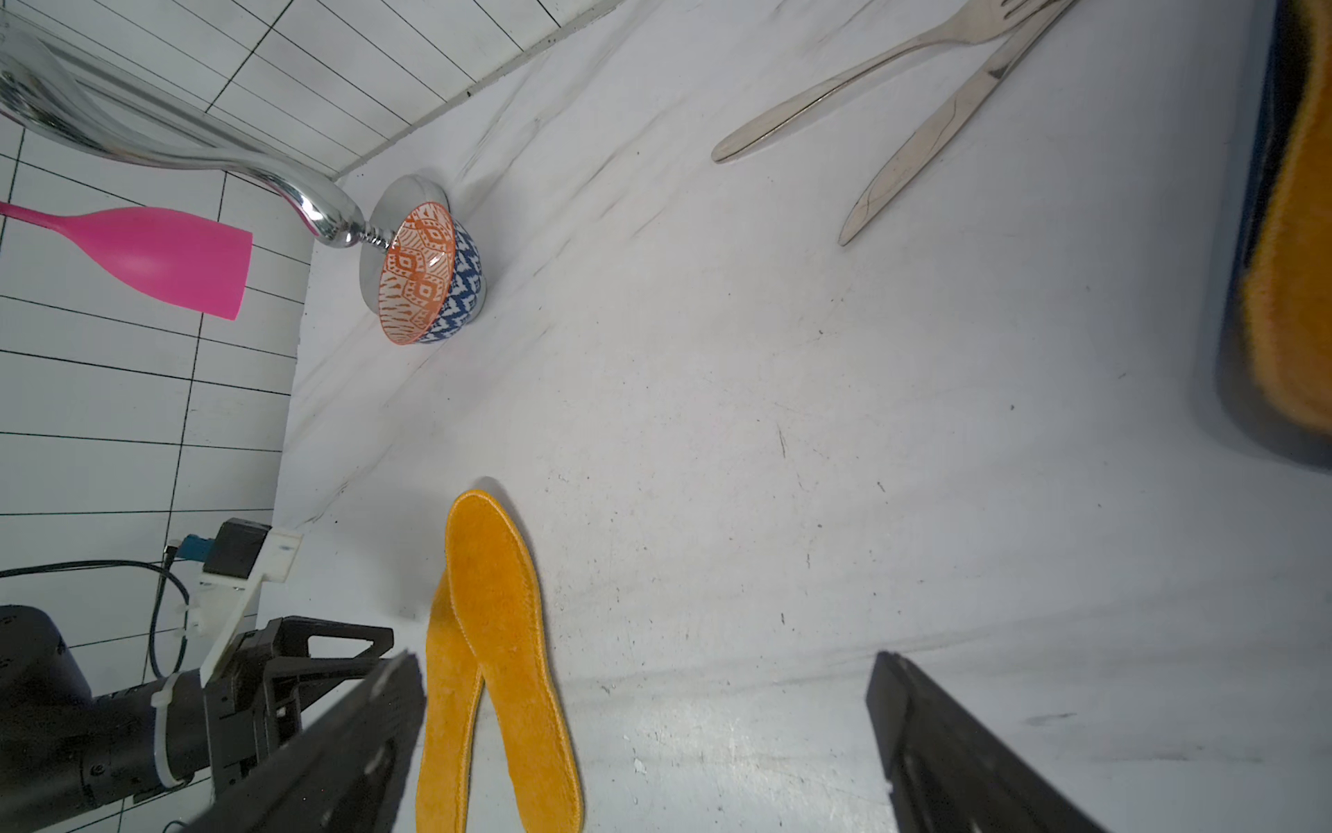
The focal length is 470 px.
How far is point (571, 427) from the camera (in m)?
0.348
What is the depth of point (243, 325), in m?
0.687
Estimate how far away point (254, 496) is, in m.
0.693
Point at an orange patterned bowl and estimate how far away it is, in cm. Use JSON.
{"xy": [418, 305], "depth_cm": 44.9}
